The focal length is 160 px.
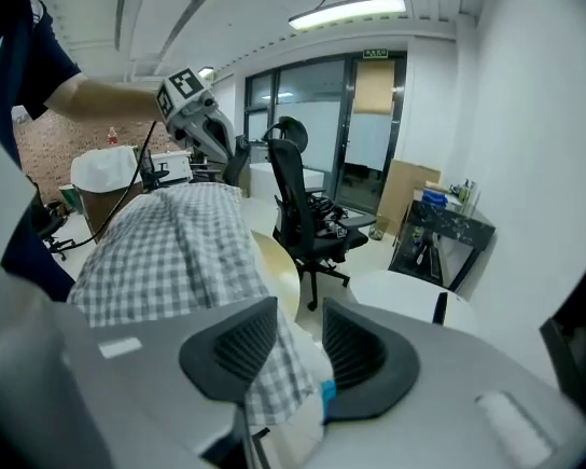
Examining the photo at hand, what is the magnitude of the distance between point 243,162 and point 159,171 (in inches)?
113.13

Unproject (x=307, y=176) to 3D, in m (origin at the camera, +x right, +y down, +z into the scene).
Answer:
(0.229, -0.927, 2.474)

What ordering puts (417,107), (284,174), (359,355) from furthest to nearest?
(417,107) → (284,174) → (359,355)

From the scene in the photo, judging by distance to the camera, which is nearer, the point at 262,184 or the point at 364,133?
the point at 364,133

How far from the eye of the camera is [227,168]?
1831mm

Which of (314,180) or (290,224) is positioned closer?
(290,224)

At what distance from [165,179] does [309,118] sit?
12.051 feet

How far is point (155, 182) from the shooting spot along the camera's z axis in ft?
9.69

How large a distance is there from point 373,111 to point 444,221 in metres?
2.16

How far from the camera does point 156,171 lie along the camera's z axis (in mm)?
2913

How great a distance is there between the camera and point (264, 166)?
2.92 m

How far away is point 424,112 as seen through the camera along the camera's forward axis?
4.122 ft

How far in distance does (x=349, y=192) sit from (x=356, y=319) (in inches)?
114.71

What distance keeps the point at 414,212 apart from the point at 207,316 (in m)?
1.01

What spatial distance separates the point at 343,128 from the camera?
224.2 centimetres

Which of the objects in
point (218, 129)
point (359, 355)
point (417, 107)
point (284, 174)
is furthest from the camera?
point (417, 107)

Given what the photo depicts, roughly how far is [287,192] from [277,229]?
251 millimetres

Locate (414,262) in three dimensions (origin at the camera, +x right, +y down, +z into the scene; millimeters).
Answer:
(892, 224, 1028)

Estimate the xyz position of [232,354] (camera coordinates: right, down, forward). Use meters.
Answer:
(-0.031, 0.061, 0.071)

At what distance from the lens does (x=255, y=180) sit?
2.83 m

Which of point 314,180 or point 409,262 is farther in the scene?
point 314,180

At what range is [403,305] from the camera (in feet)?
2.01

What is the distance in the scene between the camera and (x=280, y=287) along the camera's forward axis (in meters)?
0.42
